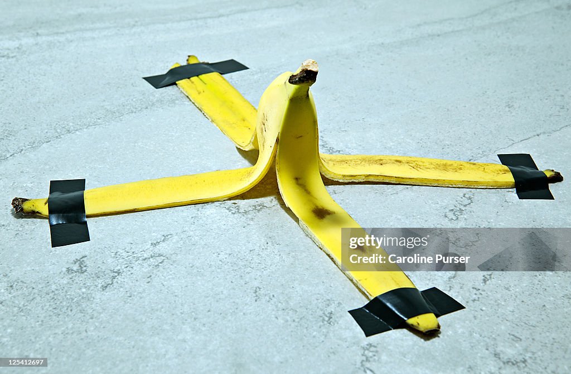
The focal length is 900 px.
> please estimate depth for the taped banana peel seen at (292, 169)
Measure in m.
0.453 m.
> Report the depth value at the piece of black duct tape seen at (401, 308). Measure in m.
0.390 m.
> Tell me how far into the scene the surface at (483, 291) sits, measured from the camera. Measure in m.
0.412 m.
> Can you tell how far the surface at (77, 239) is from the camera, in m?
0.434 m.
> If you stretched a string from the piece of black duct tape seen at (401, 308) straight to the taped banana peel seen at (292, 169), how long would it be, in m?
0.100 m.
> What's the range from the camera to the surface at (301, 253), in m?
0.431 m.
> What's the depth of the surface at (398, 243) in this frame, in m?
0.441 m.
